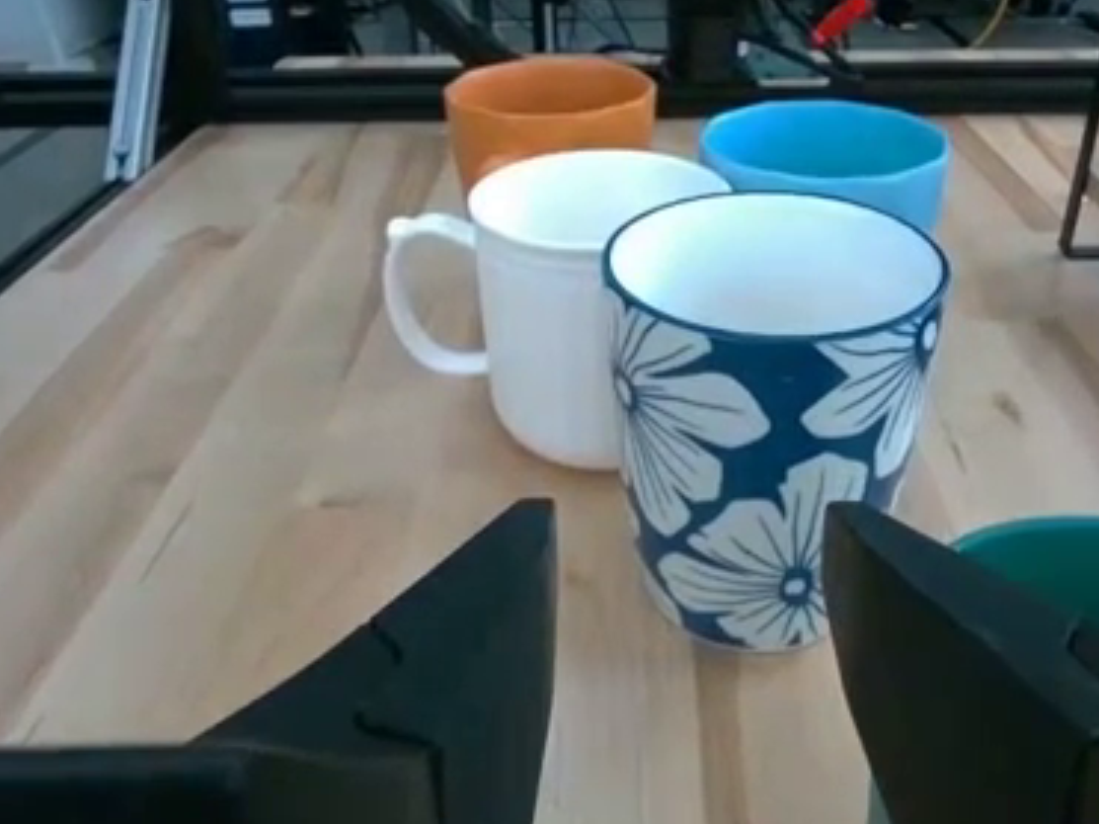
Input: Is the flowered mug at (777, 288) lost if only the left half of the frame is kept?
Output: Yes
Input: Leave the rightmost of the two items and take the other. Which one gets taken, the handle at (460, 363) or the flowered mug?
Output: The handle
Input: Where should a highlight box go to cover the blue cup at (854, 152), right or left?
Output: Right
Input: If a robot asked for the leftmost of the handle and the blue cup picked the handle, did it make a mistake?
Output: No
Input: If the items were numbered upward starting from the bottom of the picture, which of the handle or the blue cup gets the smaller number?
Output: The handle
